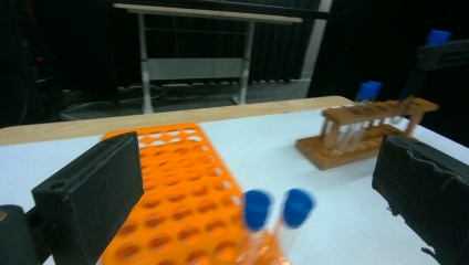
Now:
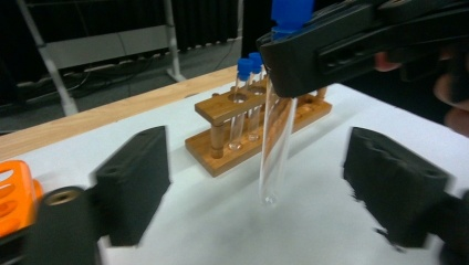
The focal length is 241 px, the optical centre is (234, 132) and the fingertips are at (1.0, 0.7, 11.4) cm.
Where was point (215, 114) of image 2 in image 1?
[343, 118]
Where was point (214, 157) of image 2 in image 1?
[323, 155]
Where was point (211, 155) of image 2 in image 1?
[321, 153]
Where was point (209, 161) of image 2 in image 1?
[319, 157]
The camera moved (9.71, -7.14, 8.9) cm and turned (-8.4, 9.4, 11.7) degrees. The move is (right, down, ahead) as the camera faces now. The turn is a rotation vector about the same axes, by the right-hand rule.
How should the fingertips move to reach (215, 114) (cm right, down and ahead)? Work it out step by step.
Match in image 1: (343, 118)
Lens distortion: small
Without the rotation = (343, 118) rotated by (8.4, -9.4, -11.7) degrees = (292, 67)
Shift in x = 292 - 215 = 77 px
Pixels from centre = 292 - 234 = 58 px
Depth = (focal length · move right - pixels from centre · move ahead) / shift = (241 · 9.71 - 58 · 8.9) / 77 = (2340.11 - 516.2) / 77 = 1823.91 / 77 = 23.7 cm
Right of the camera = (x - centre x) · depth / focal length = (215 - 234) · 23.7 / 241 = -1.9 cm
Down from the camera = (y - centre y) · depth / focal length = (114 - 132) · 23.7 / 241 = -1.8 cm
Offset = (right, down, depth) - fingertips = (-1.9, -1.8, 23.7) - (1.0, 0.7, 11.4) = (-2.9, -2.5, 12.3) cm
Between the fingers? no
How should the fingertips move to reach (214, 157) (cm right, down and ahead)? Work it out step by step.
Match in image 1: (323, 155)
Lens distortion: small
Without the rotation = (323, 155) rotated by (8.4, -9.4, -11.7) degrees = (280, 106)
Shift in x = 280 - 214 = 66 px
Pixels from centre = 280 - 234 = 46 px
Depth = (focal length · move right - pixels from centre · move ahead) / shift = (241 · 9.71 - 46 · 8.9) / 66 = (2340.11 - 409.4) / 66 = 1930.71 / 66 = 29.3 cm
Right of the camera = (x - centre x) · depth / focal length = (214 - 234) · 29.3 / 241 = -2.4 cm
Down from the camera = (y - centre y) · depth / focal length = (157 - 132) · 29.3 / 241 = 3.0 cm
Offset = (right, down, depth) - fingertips = (-2.4, 3.0, 29.3) - (1.0, 0.7, 11.4) = (-3.4, 2.3, 17.9) cm
Between the fingers? no
